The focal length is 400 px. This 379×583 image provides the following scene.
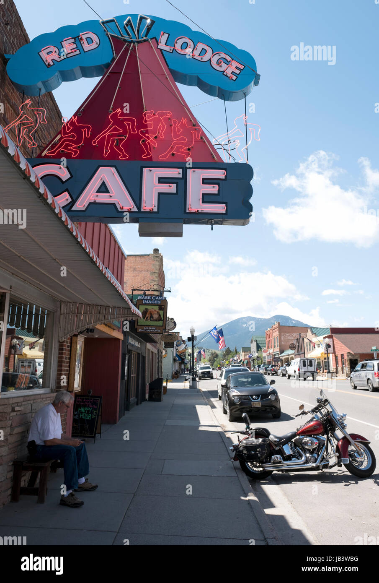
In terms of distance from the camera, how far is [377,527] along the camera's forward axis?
4520mm

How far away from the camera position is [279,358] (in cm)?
7700

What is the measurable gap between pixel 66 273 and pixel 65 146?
262 centimetres

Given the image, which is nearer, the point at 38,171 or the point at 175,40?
the point at 38,171

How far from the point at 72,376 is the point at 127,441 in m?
2.44

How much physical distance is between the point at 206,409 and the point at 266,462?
1024 centimetres

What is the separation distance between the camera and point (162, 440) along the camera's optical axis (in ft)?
32.0

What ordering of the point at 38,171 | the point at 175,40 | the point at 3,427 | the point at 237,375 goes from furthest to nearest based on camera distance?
the point at 237,375
the point at 175,40
the point at 38,171
the point at 3,427

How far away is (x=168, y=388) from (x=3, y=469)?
88.8ft

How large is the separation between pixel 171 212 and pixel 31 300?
2.55 m

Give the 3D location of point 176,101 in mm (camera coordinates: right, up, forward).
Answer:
(-251, 3552, 7566)

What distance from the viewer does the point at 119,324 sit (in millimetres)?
12445

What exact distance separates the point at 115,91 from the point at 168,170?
232 cm

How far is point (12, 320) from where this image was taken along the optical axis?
223 inches

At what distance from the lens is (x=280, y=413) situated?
43.7 ft

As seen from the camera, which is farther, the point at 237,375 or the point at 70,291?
the point at 237,375

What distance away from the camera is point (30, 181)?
8.93 ft

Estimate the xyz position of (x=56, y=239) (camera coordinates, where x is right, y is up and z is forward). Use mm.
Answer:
(-1324, 516, 4035)

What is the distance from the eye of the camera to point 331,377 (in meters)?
41.3

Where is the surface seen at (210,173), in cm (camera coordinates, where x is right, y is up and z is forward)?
(33, 187, 644)

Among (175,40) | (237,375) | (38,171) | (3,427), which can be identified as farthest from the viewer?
(237,375)

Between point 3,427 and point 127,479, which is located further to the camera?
point 127,479

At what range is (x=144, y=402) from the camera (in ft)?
64.5
